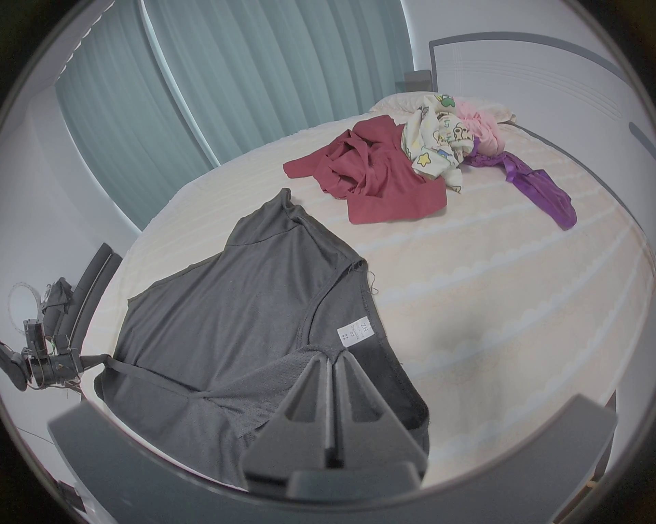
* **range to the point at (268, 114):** 107 centimeters
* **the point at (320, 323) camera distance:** 18 centimeters
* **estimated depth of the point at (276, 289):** 22 centimeters
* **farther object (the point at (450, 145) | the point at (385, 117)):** the point at (385, 117)
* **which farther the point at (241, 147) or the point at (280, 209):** the point at (241, 147)
